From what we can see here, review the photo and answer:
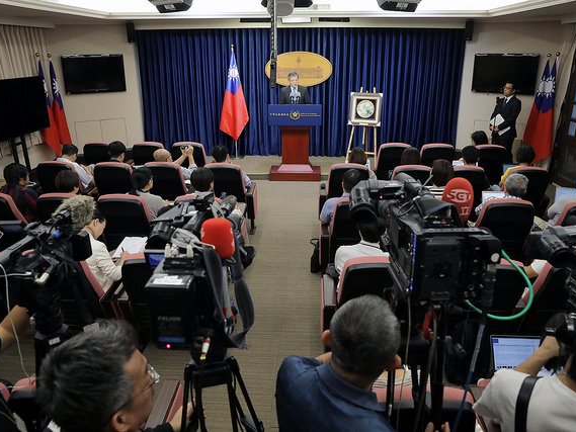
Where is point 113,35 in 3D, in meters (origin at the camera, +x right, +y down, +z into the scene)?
(-3.34, -3.46, 8.61)

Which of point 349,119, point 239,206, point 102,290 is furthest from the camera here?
point 349,119

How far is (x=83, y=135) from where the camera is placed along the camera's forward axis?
28.7ft

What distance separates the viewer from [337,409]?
1.25m

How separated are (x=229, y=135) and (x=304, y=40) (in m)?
2.36

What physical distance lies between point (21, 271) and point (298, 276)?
2.92 meters

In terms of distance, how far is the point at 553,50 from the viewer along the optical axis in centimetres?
750

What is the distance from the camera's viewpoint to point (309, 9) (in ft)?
25.7

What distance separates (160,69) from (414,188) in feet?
27.8

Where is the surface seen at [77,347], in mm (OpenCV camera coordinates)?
(-553, 346, 1180)

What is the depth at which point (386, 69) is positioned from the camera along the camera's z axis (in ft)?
28.5

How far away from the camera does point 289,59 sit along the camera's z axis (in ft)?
28.4

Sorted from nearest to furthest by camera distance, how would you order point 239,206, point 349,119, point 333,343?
point 333,343, point 239,206, point 349,119

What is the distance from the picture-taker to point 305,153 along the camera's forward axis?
7.59m

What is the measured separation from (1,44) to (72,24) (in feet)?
5.75

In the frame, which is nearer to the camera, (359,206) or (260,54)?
(359,206)

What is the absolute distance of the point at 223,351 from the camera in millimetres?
1717

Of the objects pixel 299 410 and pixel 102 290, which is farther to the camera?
pixel 102 290

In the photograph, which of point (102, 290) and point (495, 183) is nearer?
point (102, 290)

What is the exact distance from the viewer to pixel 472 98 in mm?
8370

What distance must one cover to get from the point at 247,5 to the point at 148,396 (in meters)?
8.09

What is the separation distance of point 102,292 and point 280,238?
8.26 ft

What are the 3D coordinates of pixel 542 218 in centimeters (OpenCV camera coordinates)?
(291, 2, 505)
